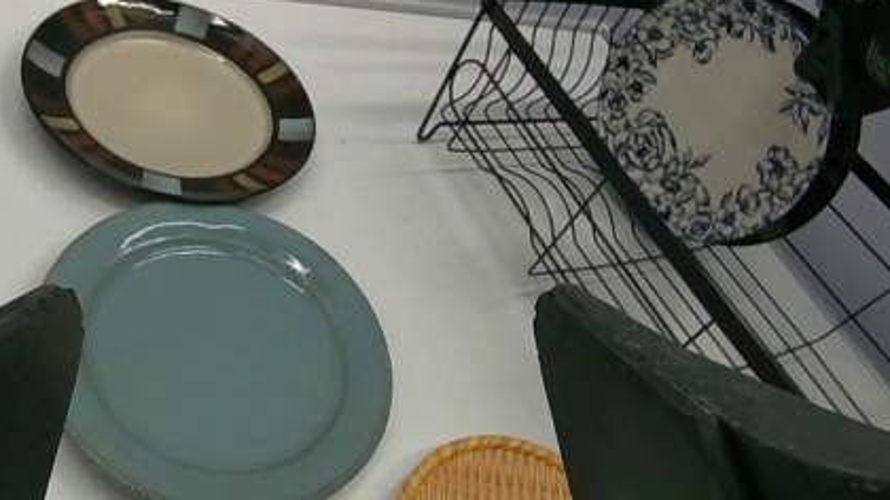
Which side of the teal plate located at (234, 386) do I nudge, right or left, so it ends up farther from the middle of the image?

right

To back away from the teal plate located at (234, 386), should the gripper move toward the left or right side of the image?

right

